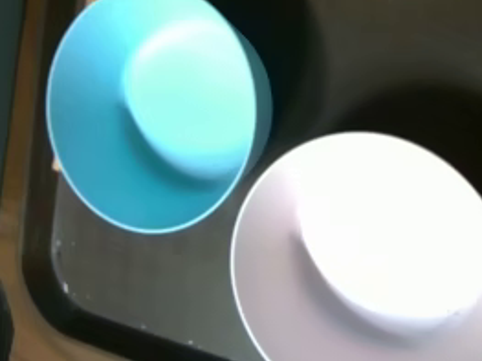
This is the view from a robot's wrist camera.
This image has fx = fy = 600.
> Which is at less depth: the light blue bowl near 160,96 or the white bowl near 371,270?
The white bowl is nearer the lens.
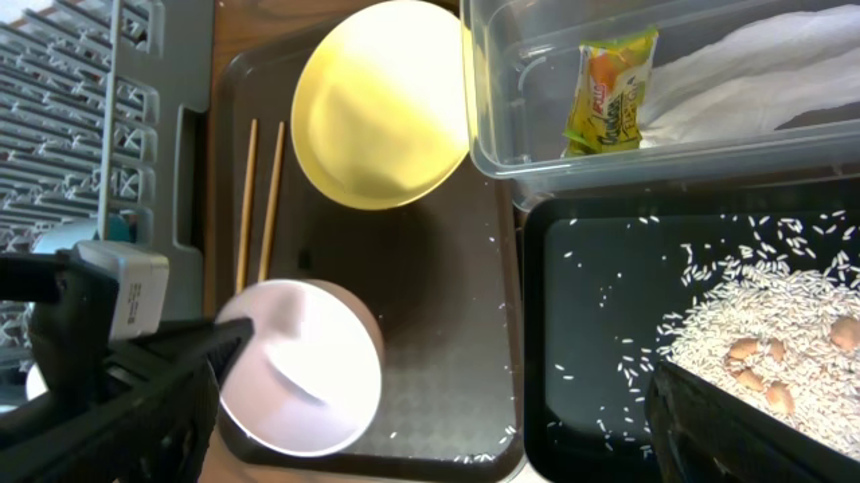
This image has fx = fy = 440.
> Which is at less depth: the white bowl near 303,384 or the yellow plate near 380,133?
The white bowl is nearer the lens.
